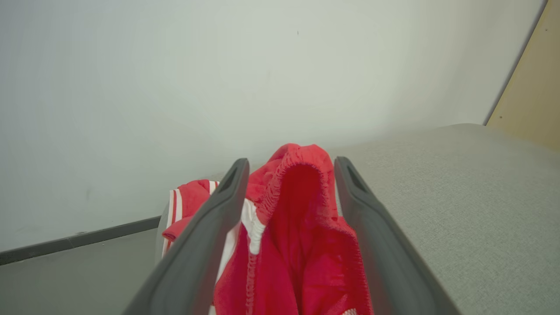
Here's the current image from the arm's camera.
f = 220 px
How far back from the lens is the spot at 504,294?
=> The camera is 9.7 in from the spot at 504,294.
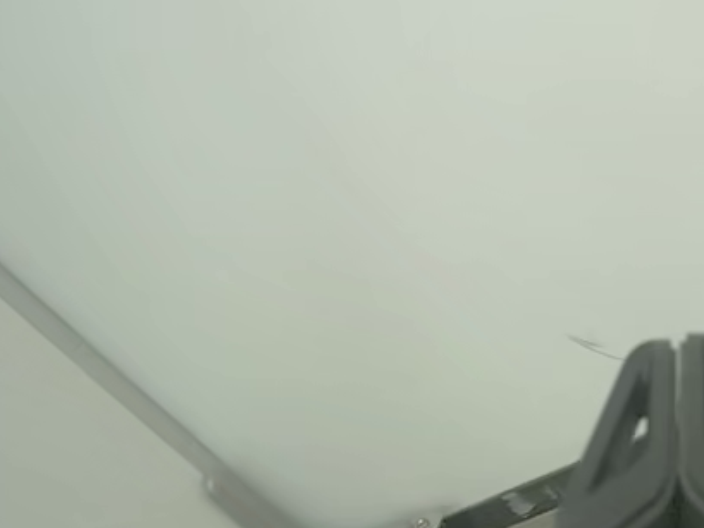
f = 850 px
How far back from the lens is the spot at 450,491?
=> The camera is 43.1 in from the spot at 450,491.
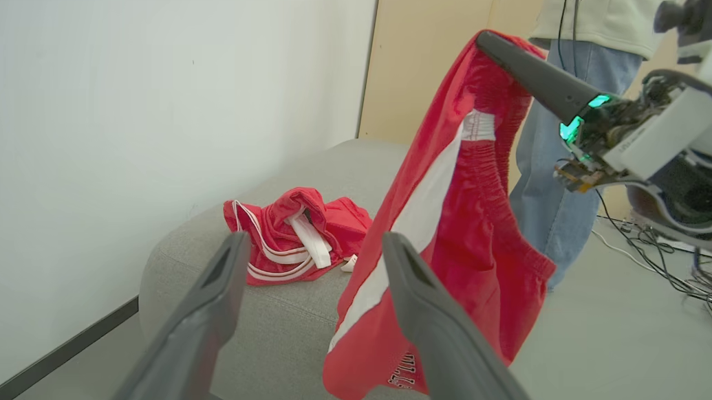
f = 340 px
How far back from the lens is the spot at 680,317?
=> The camera is 46.8 in from the spot at 680,317.
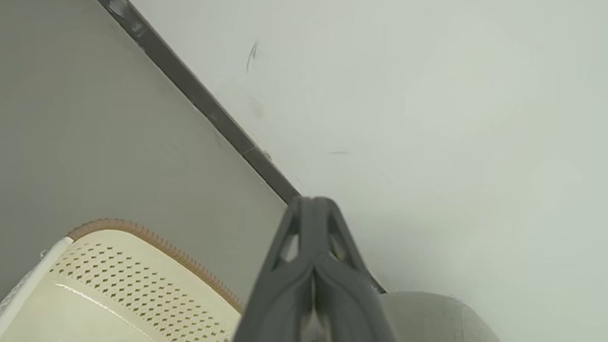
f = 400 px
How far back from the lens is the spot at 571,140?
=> The camera is 30.1 in from the spot at 571,140.
